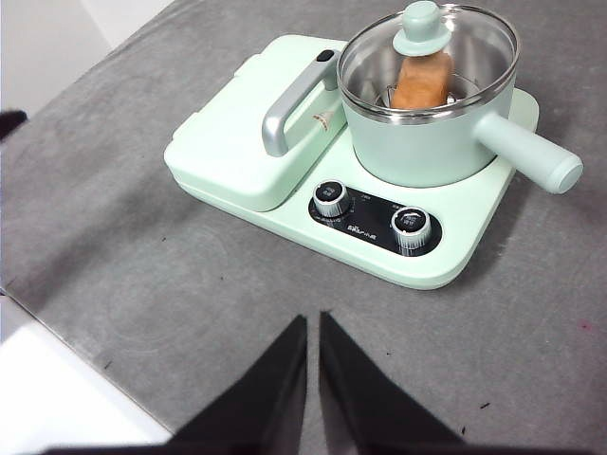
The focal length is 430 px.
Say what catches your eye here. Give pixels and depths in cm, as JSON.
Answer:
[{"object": "steamer", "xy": [431, 132], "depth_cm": 35.7}, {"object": "orange-brown potato", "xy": [423, 79], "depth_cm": 38.2}, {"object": "lid", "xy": [429, 58], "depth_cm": 38.3}]

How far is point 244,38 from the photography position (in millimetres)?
795

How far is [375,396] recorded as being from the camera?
79 mm

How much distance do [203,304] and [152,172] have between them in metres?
0.254

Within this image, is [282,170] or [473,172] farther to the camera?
[282,170]

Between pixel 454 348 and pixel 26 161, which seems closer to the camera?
pixel 454 348

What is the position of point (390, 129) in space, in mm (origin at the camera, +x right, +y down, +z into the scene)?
(68, -83, 367)

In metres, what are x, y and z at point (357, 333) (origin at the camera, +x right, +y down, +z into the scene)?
(0.043, 0.100, 0.399)

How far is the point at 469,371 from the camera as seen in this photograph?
0.357m

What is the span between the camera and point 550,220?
0.421m

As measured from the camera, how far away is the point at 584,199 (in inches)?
16.74

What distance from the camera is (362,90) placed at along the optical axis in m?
0.426

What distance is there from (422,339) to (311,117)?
0.252m

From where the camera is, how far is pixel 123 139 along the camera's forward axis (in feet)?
2.260

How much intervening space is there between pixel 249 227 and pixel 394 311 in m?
0.203

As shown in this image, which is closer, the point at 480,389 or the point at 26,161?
the point at 480,389

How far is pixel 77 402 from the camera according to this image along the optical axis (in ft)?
1.407

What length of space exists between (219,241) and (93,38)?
1.291m
